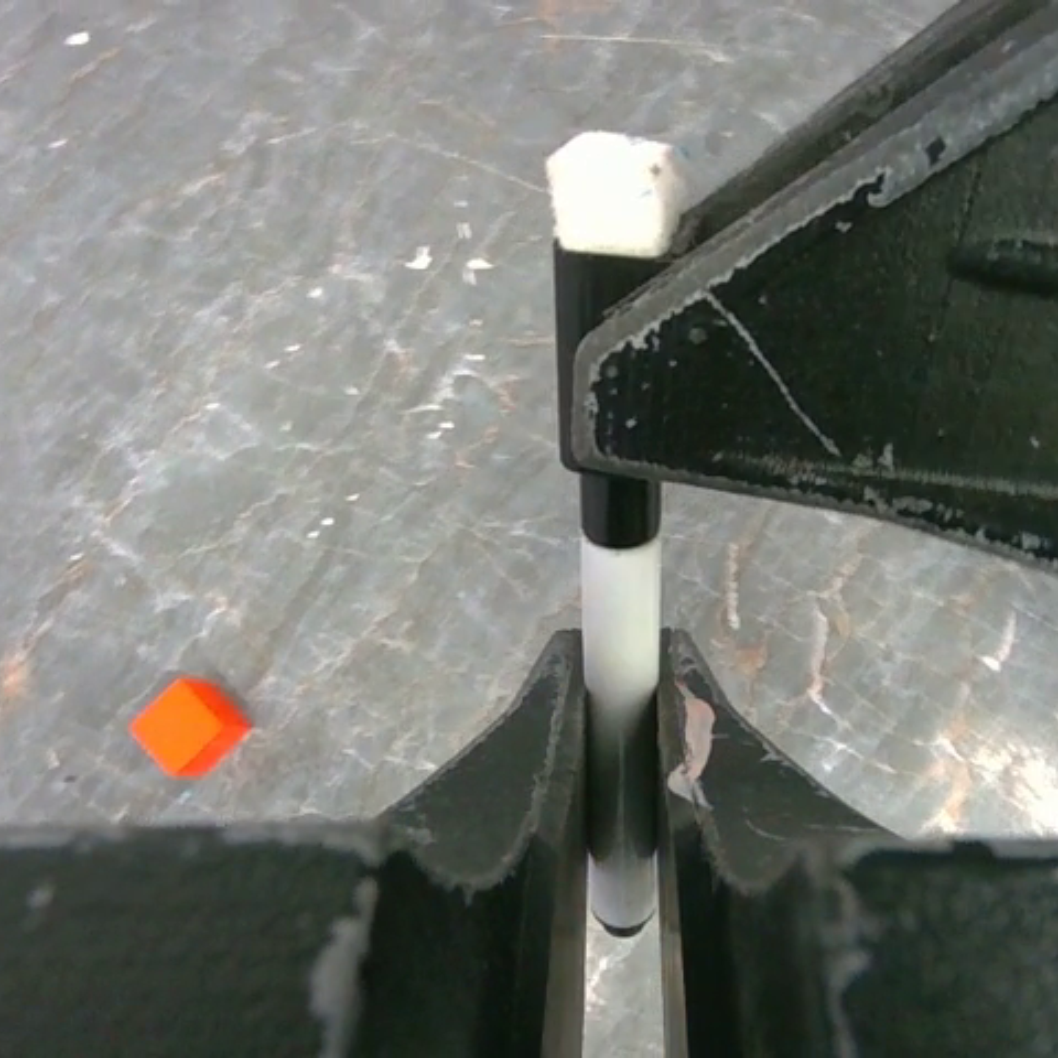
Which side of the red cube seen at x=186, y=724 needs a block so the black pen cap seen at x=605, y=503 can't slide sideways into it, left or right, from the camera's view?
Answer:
right
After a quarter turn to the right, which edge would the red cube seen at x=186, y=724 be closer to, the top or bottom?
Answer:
top
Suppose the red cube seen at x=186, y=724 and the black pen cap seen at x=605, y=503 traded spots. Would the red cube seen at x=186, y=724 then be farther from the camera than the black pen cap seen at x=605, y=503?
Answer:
no
